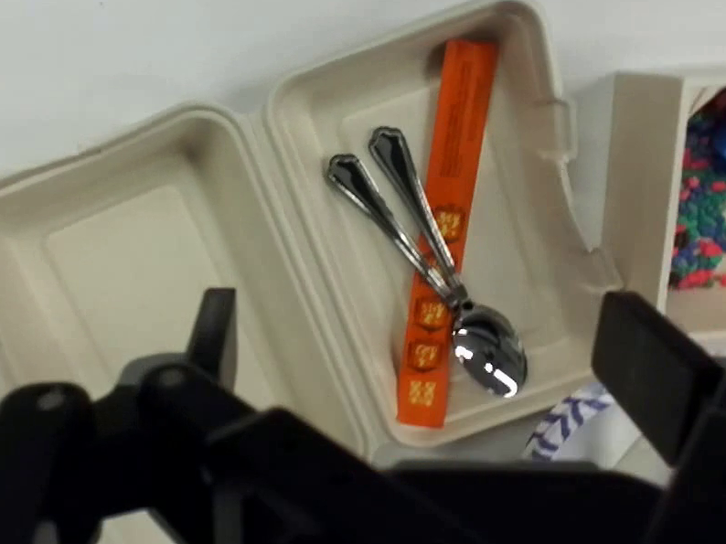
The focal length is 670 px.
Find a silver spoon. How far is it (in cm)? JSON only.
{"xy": [488, 349], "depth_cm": 38.7}
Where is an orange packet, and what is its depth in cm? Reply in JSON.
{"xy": [472, 57], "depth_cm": 34.4}
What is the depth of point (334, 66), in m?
0.344
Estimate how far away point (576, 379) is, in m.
0.394
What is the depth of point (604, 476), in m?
0.095
